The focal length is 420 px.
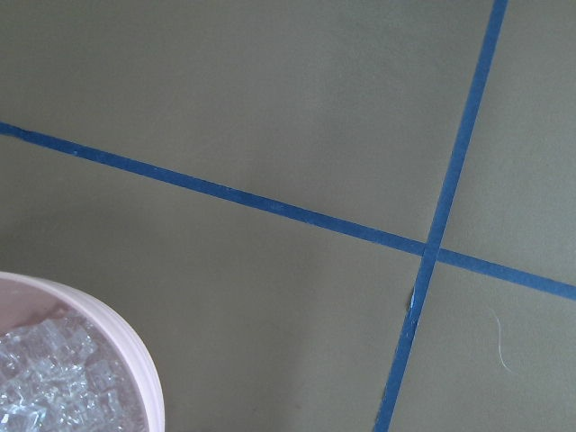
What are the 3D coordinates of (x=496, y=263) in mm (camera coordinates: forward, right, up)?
(310, 154, -36)

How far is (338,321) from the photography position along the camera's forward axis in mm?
315

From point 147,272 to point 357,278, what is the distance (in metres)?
0.163

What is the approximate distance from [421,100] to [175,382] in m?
0.288

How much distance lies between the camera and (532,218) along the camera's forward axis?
310 mm

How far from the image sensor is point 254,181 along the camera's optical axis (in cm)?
32.4

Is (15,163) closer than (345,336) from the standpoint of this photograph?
No

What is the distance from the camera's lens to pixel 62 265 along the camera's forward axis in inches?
12.97

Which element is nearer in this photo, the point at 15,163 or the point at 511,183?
the point at 511,183

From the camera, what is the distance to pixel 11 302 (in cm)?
29.7

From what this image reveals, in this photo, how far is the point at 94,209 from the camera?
331 millimetres

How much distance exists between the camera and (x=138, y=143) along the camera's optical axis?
0.331 metres

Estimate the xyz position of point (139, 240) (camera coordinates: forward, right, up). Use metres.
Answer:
(0.327, -0.117, -0.021)

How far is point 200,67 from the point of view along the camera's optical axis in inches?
13.06

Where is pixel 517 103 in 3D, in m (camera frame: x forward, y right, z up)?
(0.315, 0.174, 0.084)

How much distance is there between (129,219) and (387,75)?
231 millimetres

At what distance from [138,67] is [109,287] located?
17.7 centimetres

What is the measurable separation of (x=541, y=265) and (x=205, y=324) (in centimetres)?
25.6

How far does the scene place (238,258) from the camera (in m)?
0.322

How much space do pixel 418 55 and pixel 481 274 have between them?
174mm
